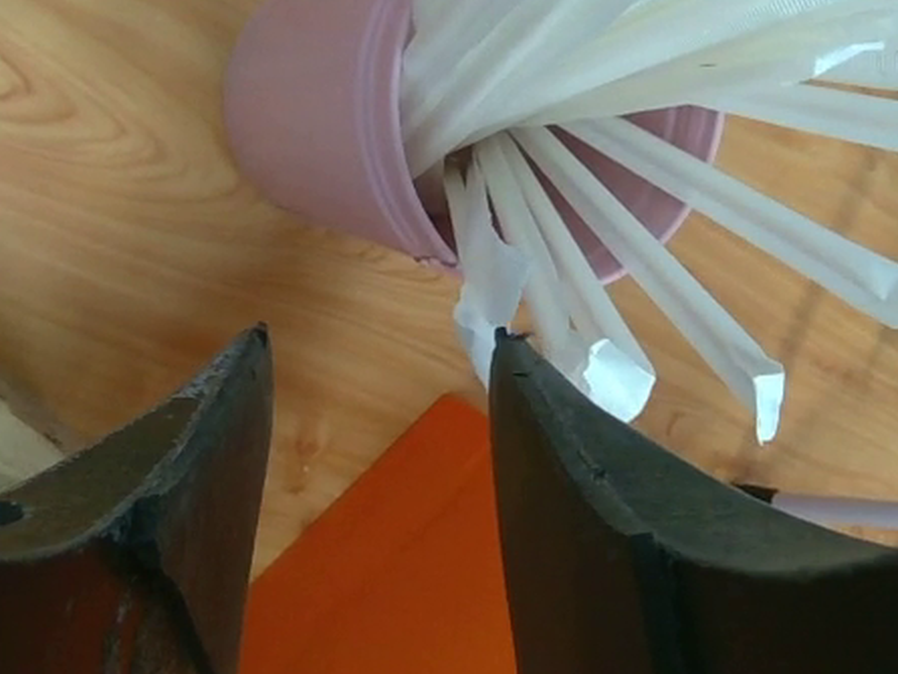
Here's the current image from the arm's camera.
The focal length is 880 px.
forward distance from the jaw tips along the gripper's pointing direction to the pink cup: 4.6 in
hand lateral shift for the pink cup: left: 0.8 in
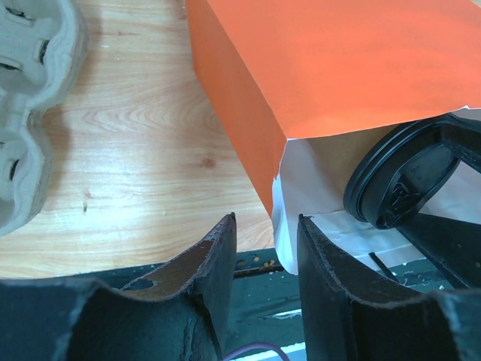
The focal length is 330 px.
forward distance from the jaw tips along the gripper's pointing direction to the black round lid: 1.7 in
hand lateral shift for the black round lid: right: 3.1 in
